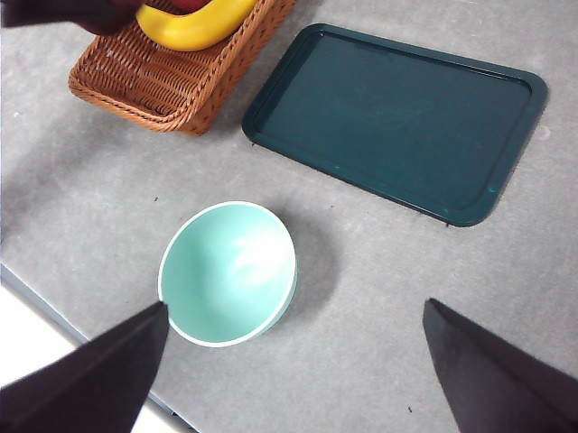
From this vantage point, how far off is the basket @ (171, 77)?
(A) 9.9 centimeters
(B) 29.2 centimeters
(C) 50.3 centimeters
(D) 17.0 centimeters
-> (C) 50.3 centimeters
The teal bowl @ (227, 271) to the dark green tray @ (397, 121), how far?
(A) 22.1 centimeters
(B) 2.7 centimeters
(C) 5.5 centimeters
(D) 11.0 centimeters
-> (A) 22.1 centimeters
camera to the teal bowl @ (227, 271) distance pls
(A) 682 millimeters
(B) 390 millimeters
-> (B) 390 millimeters
